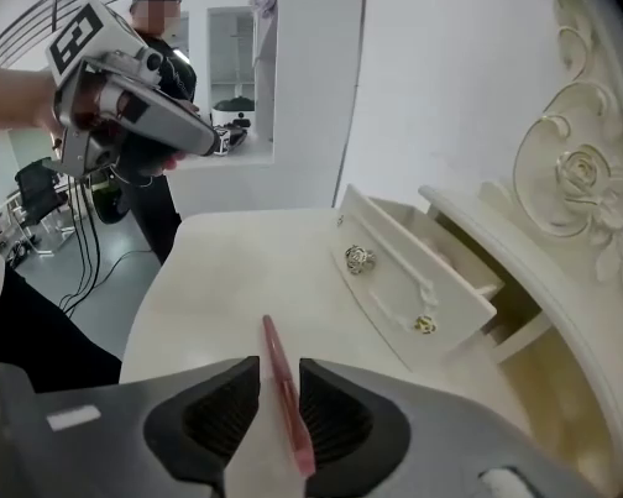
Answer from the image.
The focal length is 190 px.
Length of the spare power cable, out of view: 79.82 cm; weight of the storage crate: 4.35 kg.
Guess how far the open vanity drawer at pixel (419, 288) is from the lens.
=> ~4.6 inches
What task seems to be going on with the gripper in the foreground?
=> The gripper seems to be picking up or placing a slim, pencil-like item at a vanity table.
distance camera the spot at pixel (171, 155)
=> ~5.5 inches
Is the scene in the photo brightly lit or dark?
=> Brightly lit
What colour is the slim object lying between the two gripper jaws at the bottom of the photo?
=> Pink
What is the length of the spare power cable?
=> 79.82 cm
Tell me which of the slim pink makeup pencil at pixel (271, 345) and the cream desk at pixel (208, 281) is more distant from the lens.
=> The cream desk
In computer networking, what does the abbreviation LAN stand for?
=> Local area network
